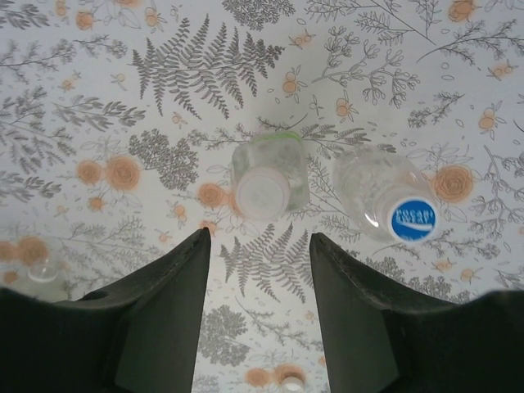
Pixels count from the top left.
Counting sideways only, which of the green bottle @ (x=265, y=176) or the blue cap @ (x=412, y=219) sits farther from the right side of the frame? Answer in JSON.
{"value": "the green bottle"}
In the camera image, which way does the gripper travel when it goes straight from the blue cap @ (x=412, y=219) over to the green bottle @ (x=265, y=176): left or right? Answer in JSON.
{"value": "left"}
